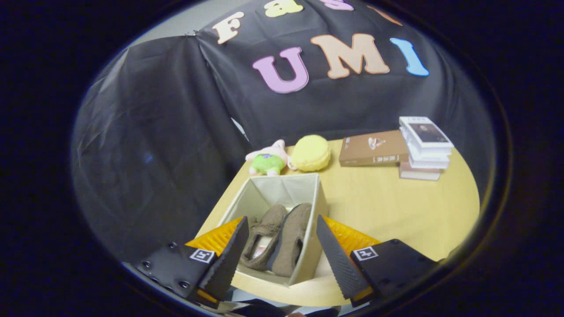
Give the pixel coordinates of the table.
(397, 207)
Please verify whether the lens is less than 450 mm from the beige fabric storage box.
Yes.
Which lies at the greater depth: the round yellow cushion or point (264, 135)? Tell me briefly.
Point (264, 135) is the more distant one.
